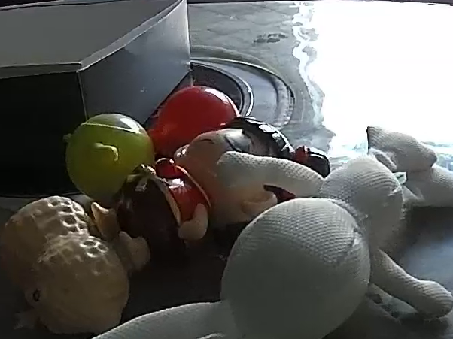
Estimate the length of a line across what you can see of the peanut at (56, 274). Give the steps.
Real size: about 4.0 cm
Edge pixels: (26, 295), (105, 241)
Apparent size = sqrt((105 - 26)^2 + (295 - 241)^2) = 96 px
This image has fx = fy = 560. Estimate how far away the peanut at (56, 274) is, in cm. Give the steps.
Depth = focal length * real size / apparent size = 560 * 4.0 / 96 = 23.3 cm
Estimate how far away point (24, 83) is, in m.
0.29
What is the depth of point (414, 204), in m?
0.28
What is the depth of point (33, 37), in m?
0.47
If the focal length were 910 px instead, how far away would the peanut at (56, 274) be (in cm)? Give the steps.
Depth = focal length * real size / apparent size = 910 * 4.0 / 96 = 37.9 cm
